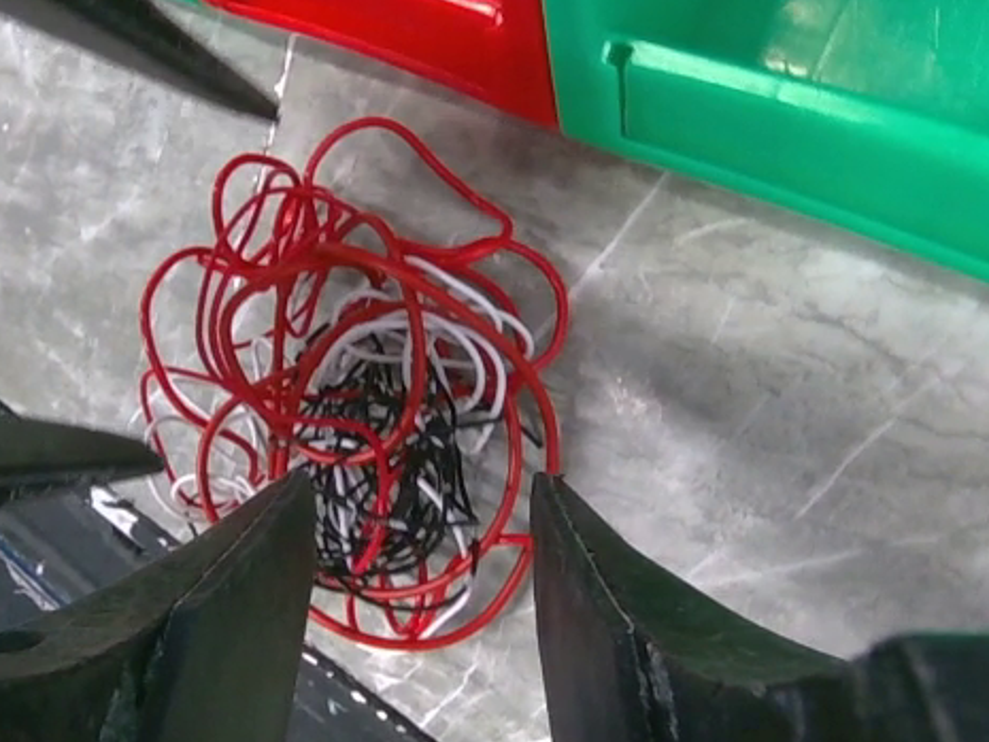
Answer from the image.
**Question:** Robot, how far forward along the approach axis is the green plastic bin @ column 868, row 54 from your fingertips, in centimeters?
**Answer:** Looks like 8.4 cm.

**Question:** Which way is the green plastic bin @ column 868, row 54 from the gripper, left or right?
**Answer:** right

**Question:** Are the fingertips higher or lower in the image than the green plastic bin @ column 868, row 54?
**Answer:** The fingertips are lower in the image.

